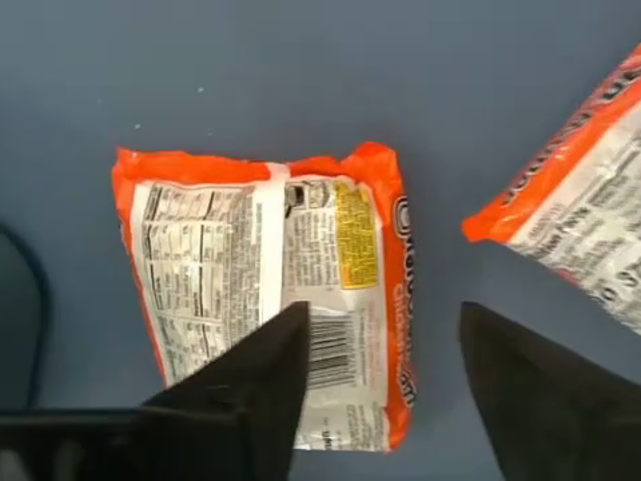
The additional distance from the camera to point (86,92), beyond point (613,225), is 5.7 cm.
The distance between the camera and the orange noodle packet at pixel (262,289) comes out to 15.7 cm.
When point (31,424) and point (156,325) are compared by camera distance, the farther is point (156,325).
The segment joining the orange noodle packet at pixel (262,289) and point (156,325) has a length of 4.8 cm.
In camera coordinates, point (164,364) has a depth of 17.7 cm.
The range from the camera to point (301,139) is 16.8 cm.
